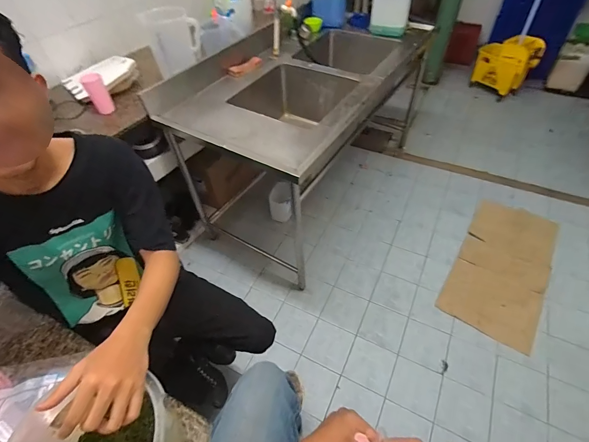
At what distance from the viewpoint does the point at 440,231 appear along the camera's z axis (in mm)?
1849

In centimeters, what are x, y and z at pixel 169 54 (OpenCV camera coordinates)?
(-53.5, -71.1, 134.8)

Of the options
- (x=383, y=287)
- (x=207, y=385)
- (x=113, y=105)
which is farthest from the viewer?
(x=383, y=287)

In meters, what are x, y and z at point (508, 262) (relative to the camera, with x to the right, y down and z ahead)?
(1.099, 0.211, 1.624)

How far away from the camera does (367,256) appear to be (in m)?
1.787

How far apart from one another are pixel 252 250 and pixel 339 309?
22.64 inches

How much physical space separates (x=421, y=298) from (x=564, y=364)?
0.615 m

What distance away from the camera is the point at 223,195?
80.58 inches

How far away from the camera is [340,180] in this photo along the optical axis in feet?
6.897

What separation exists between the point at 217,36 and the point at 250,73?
23.2cm

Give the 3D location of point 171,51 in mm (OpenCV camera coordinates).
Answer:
(-522, -722, 1346)

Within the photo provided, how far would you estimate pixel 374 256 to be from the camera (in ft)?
5.859

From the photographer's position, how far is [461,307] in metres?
1.616

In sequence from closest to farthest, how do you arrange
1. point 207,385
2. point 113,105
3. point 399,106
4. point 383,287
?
point 207,385, point 113,105, point 383,287, point 399,106

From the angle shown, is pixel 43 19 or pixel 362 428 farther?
pixel 43 19

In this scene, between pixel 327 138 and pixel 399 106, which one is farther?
pixel 399 106

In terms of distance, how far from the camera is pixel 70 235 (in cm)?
66.7

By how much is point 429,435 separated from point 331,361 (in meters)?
0.459

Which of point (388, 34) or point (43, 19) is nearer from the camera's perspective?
point (43, 19)

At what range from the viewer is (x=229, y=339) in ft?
3.357

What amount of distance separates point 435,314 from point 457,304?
186 mm

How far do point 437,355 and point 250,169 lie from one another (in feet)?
4.855

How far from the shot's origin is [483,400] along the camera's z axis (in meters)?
1.271
